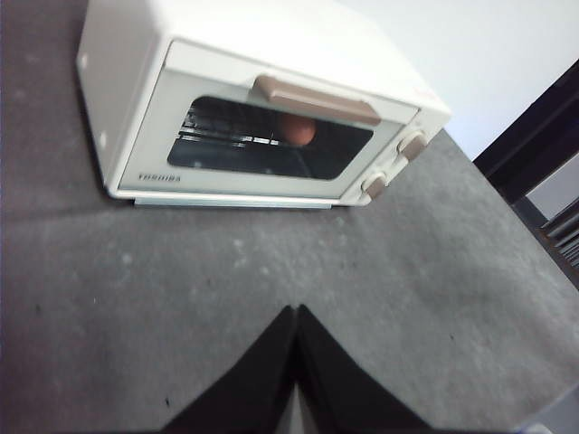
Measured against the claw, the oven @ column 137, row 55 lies left.
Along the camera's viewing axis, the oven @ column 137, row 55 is 318 mm out.
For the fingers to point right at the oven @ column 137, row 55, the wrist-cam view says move up.
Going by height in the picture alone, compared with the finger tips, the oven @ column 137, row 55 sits higher.
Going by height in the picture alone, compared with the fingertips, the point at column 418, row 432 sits lower.
